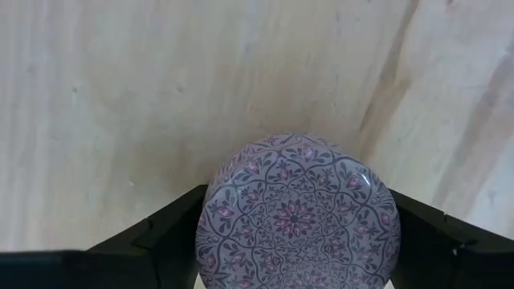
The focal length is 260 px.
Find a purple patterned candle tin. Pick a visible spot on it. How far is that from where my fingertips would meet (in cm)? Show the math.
Where the fingertips would meet: pixel (283, 192), depth: about 11.0 cm
Purple patterned candle tin: pixel (298, 210), depth: about 7.1 cm
Forward = object depth - fingertip depth = 7.1 - 11.0 = -3.9 cm
Right of the fingertips: about 0.1 cm
Down from the fingertips: about -0.2 cm
Distance = sqrt(forward^2 + right^2 + down^2) = sqrt((-3.9)^2 + 0.1^2 + (-0.2)^2) = 3.9 cm
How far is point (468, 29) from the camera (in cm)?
10.3
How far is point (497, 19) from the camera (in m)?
0.10
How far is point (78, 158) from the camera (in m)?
0.10
